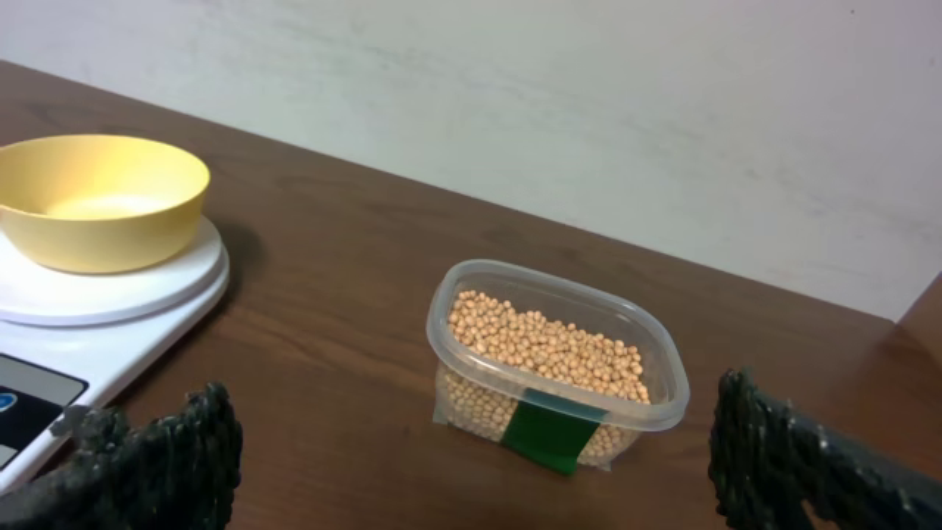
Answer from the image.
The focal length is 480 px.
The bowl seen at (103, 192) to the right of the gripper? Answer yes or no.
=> no
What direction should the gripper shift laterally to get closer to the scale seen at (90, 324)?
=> left
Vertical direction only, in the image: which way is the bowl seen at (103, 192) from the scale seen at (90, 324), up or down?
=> up
